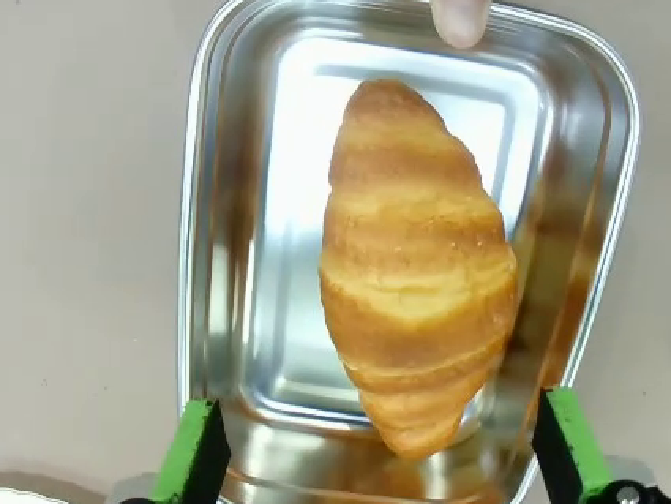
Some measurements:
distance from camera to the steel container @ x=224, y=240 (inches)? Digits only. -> 7.9
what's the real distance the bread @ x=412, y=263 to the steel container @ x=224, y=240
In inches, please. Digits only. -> 2.9
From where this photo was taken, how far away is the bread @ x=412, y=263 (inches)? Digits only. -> 6.3
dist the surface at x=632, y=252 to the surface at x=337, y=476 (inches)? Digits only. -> 6.0
